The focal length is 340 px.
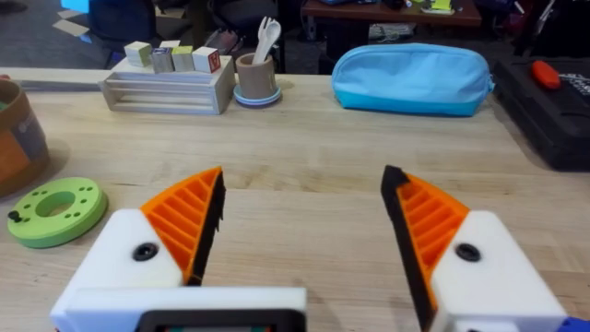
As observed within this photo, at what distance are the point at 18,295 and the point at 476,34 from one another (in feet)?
10.896

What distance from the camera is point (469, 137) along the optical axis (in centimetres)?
48.2

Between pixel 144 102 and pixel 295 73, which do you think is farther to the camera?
pixel 295 73

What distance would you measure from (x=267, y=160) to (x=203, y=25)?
268.3 centimetres

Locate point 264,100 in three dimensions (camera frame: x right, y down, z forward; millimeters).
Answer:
(-56, -98, 540)

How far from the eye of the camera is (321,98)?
57.1 centimetres

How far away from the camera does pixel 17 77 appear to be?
2.089 feet

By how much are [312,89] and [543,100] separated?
0.338 m

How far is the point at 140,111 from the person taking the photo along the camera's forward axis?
0.541 metres

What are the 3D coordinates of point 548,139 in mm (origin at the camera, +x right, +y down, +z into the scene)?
(314, -27, 423)

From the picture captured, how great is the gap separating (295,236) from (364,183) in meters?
0.114

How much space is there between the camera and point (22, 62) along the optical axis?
278.7cm

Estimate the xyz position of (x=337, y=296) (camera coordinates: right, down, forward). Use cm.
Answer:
(3.4, 12.0, 29.9)

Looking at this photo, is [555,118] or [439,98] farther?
[439,98]

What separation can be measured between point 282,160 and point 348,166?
0.086 m

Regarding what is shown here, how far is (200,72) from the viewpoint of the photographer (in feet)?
1.741

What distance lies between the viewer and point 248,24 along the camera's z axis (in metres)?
2.319

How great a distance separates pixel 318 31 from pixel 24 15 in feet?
10.823

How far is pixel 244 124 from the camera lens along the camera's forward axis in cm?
51.3

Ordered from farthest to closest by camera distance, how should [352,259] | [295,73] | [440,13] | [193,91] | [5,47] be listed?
[5,47]
[295,73]
[440,13]
[193,91]
[352,259]

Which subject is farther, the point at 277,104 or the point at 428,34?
the point at 428,34

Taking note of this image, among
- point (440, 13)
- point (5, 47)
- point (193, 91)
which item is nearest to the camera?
point (193, 91)

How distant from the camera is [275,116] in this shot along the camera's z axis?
528 millimetres
